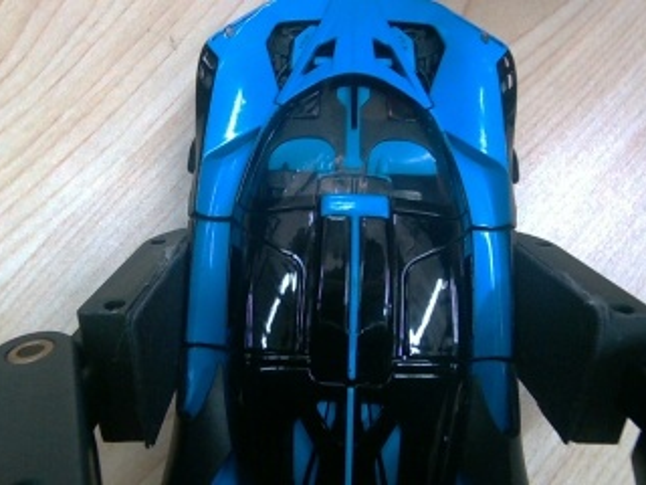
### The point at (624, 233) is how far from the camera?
around 112 mm

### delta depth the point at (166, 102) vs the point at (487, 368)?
around 43 mm

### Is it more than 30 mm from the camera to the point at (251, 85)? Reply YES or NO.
YES

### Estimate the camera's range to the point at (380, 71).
around 79 mm

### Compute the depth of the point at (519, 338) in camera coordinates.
around 80 mm

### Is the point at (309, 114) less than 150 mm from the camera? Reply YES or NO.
YES

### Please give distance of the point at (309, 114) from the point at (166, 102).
around 57 mm

